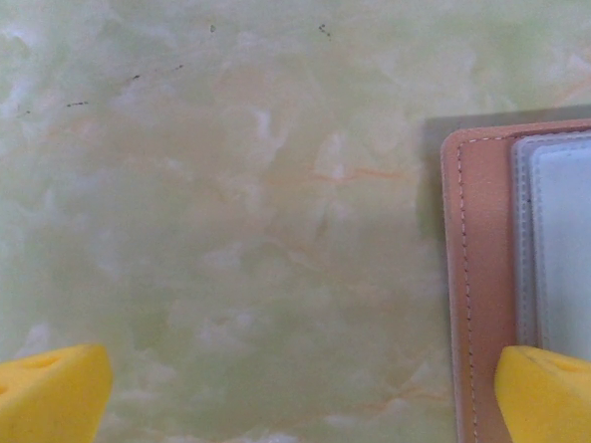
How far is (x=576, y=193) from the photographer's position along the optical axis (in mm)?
90

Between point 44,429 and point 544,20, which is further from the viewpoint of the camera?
point 544,20

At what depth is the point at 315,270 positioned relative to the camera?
10.0 centimetres

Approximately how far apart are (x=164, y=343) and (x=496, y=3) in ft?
0.40

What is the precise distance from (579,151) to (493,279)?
0.04 meters

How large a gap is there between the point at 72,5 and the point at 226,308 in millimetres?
90

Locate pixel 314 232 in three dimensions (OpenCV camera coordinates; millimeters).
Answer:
(5, 3, 100)

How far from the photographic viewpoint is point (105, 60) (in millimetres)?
103

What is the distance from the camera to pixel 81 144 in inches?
4.04

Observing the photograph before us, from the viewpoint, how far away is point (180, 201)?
0.10 metres

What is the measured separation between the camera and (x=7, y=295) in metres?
0.10

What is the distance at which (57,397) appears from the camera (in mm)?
72

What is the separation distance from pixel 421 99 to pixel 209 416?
0.321 feet

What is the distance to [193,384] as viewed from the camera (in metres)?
0.10

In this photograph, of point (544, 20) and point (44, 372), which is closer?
point (44, 372)

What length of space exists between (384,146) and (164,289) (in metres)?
0.07

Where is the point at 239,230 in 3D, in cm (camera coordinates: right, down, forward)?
(-1.4, 0.2, 10.1)

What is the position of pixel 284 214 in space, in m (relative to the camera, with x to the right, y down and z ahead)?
(-0.003, -0.002, 0.100)

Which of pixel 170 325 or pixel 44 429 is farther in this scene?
pixel 170 325

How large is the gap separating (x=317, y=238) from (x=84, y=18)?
3.35 inches

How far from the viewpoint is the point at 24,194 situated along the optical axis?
4.06 inches
